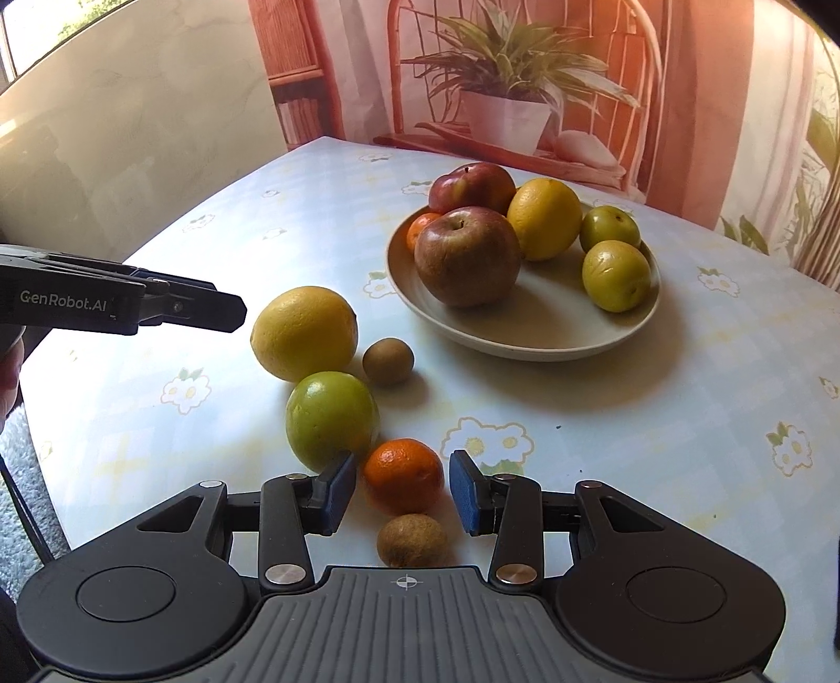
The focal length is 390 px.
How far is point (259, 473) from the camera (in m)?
0.200
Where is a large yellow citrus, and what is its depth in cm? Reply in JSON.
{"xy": [304, 333], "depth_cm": 19.9}
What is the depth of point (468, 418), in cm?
20.8
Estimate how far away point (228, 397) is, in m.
0.237
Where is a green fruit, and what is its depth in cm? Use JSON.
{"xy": [330, 413], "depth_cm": 16.9}
